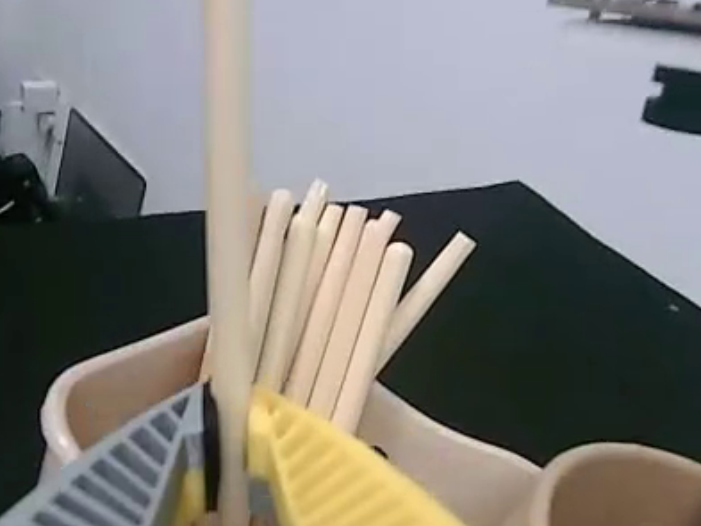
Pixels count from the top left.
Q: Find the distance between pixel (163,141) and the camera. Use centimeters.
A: About 112.5 centimeters from the camera.
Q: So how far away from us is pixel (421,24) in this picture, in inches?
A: About 30.8 inches.
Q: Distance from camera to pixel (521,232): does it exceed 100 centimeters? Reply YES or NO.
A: NO
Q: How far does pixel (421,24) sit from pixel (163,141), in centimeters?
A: Around 48.0 centimeters, point to point.
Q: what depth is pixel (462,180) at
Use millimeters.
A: I'd estimate 793 millimeters.
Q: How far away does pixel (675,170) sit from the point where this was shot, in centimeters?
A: 66.7 centimeters.
